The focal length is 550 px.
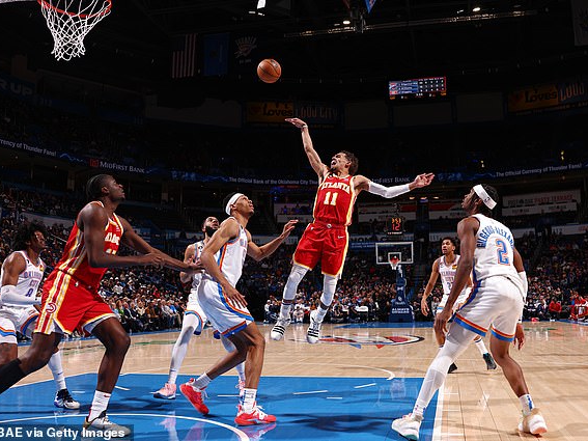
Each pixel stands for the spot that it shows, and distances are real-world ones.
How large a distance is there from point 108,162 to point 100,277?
2862cm

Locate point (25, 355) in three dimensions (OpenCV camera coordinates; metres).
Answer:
(-2.29, 1.15, 4.66)

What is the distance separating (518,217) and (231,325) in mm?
34139

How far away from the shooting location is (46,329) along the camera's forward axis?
182 inches

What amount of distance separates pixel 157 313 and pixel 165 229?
12564 mm

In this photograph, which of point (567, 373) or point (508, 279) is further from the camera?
point (567, 373)

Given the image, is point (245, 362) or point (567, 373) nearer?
point (245, 362)

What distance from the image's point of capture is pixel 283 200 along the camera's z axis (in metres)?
39.4

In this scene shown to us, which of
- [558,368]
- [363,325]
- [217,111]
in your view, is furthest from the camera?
[217,111]

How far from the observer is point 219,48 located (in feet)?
86.2

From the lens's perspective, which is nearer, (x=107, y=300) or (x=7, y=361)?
(x=7, y=361)

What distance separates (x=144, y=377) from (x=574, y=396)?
19.8ft

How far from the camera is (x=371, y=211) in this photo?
38464 millimetres

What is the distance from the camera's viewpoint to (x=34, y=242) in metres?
6.39

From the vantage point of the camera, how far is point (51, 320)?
4.62 m

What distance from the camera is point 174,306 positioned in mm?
22643

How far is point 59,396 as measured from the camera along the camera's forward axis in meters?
6.12

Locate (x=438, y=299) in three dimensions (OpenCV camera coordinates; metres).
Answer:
(6.95, 3.80, 26.27)

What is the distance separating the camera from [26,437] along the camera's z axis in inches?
181

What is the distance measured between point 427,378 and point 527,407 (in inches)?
37.9

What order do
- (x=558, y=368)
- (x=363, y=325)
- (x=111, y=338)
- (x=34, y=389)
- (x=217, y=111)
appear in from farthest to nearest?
(x=217, y=111) > (x=363, y=325) > (x=558, y=368) > (x=34, y=389) > (x=111, y=338)

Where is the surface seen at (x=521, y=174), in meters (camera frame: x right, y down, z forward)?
(14.19, -2.85, 34.00)

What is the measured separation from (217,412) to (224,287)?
163 centimetres
